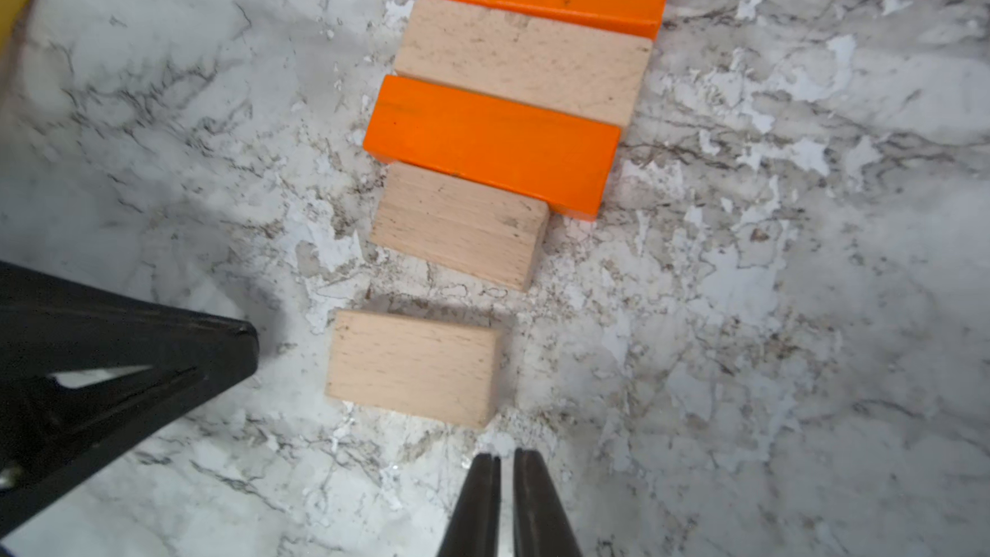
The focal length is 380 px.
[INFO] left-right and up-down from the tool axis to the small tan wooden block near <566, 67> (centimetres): right by 2.3, up by 8.6
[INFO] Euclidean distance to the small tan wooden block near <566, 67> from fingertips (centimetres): 11.9
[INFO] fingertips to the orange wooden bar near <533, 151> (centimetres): right by 1.2, up by 6.3, forward by 6.5
